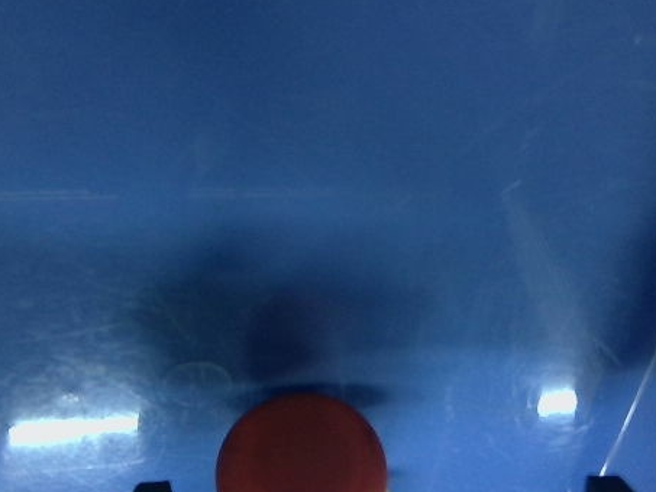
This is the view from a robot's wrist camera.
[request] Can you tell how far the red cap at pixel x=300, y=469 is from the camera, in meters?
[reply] 0.149 meters.
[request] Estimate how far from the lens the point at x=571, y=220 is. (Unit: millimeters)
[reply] 142 millimeters.
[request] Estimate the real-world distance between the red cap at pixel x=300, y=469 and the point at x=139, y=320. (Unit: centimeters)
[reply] 4.9 centimeters.
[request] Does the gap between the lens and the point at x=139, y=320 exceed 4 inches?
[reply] Yes.
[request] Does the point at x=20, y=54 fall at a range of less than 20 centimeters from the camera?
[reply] Yes.
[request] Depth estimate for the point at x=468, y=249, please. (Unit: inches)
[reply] 5.7 inches.
